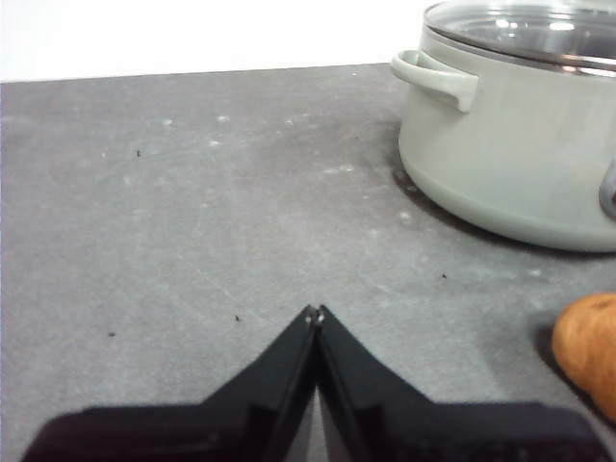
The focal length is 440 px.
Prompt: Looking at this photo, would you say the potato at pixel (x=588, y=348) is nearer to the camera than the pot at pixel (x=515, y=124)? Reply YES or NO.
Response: YES

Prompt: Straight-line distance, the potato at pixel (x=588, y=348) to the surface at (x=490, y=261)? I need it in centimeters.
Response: 10.9cm

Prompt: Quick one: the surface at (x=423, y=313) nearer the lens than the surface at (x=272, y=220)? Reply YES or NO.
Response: YES

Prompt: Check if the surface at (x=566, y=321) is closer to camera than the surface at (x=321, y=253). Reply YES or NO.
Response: YES

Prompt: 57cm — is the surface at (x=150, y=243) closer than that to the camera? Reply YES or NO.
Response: YES

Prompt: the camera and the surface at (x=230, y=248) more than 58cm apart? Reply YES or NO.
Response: NO

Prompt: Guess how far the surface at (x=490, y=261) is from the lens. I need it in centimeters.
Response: 32.3cm

